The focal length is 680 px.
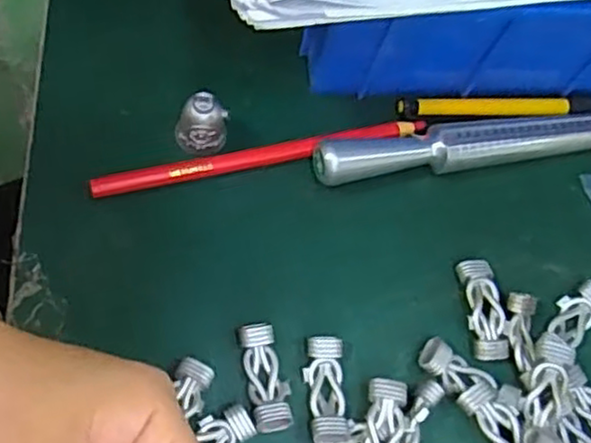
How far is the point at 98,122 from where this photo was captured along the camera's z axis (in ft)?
1.093

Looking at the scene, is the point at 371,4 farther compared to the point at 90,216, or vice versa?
the point at 90,216

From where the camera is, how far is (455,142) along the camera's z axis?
33.9cm

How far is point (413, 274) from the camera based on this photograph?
328 mm

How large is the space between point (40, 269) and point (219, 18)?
160mm

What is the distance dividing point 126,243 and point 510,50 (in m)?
0.201

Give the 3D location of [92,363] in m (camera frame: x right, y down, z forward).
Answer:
(-0.066, 0.046, 0.219)

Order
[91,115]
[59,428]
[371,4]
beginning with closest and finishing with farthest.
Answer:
[59,428], [371,4], [91,115]

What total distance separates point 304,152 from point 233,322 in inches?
3.59

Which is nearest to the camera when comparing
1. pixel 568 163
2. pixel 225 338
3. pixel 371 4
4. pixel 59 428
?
pixel 59 428

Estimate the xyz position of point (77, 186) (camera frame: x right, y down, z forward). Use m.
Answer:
(-0.104, -0.016, 0.320)

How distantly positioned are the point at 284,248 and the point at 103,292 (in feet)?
0.279

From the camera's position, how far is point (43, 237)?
0.308m

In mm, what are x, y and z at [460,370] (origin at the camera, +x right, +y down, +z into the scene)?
(73, 66, 311)

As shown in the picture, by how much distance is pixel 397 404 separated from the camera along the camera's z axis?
28.9 centimetres

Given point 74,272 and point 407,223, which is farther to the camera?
point 407,223

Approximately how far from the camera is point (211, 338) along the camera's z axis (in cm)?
29.9

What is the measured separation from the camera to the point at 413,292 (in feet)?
1.065

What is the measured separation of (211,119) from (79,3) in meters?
0.111

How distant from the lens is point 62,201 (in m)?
0.316

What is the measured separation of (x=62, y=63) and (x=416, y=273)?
20.5 cm

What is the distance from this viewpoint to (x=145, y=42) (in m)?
0.352

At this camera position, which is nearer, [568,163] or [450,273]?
[450,273]
